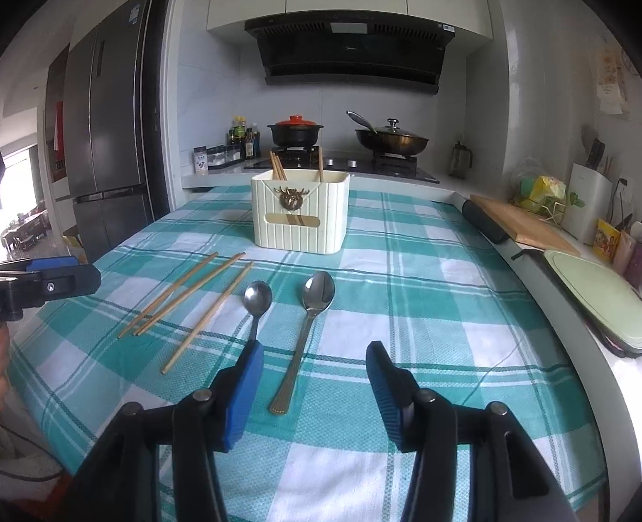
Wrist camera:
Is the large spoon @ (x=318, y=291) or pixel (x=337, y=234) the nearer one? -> the large spoon @ (x=318, y=291)
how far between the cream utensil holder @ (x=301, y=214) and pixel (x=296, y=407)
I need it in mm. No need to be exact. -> about 298 millimetres
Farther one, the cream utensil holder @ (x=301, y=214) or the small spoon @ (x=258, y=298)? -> the cream utensil holder
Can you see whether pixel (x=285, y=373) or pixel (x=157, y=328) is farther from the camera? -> pixel (x=157, y=328)
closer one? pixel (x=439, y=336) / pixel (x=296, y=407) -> pixel (x=296, y=407)
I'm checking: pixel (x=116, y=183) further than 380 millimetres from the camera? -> yes
